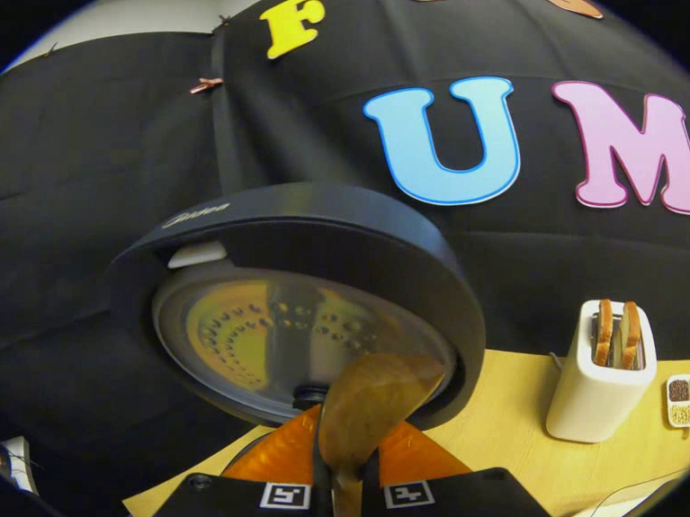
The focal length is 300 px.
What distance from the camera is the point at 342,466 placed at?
0.257 feet

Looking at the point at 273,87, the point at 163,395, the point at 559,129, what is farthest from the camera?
the point at 163,395

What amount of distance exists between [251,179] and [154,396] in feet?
2.997

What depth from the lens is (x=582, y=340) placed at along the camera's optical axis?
0.936ft

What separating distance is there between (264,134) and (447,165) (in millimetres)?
450

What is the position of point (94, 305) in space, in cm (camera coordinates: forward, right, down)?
(65.7, -80.8, 15.0)

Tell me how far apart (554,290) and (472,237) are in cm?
24.9

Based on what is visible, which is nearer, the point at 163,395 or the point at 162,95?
the point at 162,95

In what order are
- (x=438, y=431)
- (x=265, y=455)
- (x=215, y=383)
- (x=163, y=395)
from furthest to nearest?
(x=163, y=395) > (x=438, y=431) > (x=215, y=383) > (x=265, y=455)

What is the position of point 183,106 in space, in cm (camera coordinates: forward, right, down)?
(70.5, -51.5, -57.4)

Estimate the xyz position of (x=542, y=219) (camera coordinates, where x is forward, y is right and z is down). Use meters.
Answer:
(0.500, 0.412, -0.100)

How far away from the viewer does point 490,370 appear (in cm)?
48.9

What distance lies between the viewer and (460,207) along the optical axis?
1.838 feet

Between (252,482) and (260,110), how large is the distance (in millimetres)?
801

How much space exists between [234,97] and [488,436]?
1.060 m

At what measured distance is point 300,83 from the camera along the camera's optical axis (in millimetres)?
600

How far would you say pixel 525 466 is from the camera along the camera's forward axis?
233 mm

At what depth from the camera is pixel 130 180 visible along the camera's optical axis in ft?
2.572

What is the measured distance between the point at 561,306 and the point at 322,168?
67.3 cm

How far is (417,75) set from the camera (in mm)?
504

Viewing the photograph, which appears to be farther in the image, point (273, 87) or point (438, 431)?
point (273, 87)

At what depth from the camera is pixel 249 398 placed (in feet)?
0.706
